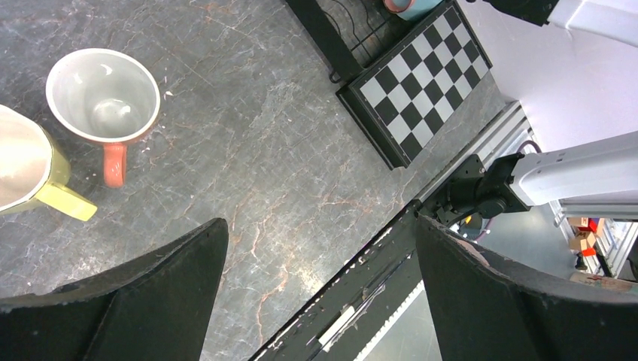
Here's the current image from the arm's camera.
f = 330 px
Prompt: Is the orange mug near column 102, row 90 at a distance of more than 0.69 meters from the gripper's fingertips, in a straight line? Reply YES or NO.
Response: NO.

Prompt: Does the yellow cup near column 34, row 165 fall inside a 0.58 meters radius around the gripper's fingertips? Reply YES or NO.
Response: YES.

